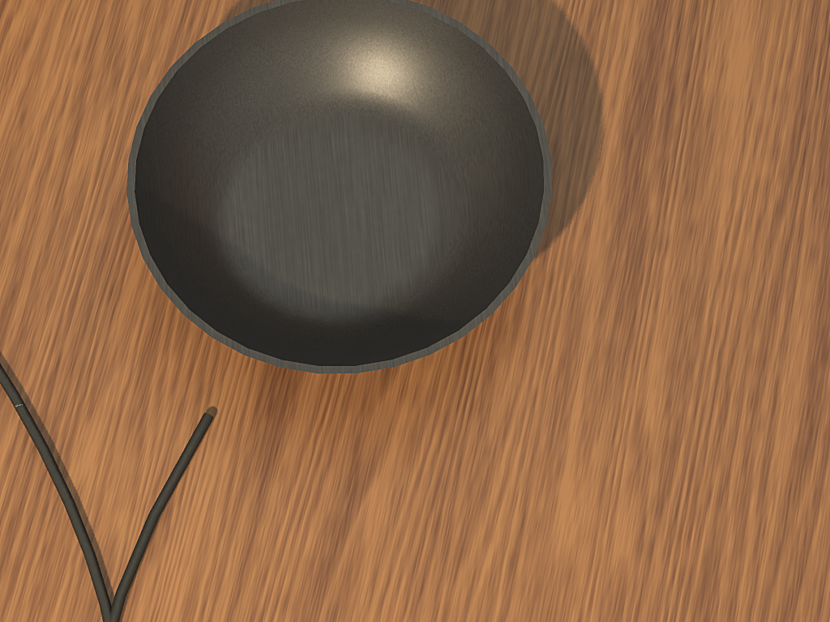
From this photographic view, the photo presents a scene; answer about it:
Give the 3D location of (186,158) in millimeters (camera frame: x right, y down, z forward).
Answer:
(-89, -60, 896)

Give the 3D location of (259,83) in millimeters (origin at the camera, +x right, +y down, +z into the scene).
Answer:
(-62, -90, 911)

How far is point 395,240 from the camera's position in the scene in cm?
89.8

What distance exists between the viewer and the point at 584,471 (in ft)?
2.84

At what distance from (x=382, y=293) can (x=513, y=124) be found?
0.273 feet

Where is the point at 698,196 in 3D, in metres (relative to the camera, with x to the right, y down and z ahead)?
(0.112, -0.046, 0.909)

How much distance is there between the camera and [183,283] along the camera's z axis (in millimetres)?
866

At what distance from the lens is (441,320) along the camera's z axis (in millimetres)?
868

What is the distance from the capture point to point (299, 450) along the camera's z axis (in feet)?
2.85

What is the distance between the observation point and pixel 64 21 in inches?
37.03

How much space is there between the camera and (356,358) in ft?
2.81

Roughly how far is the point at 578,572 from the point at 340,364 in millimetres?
118

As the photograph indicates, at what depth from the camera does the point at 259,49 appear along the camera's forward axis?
35.67 inches

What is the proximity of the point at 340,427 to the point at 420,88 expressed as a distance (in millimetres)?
142

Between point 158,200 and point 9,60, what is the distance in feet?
0.34

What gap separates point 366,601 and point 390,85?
0.686ft

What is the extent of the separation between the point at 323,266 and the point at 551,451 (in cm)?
11.6

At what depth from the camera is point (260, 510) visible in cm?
86.1
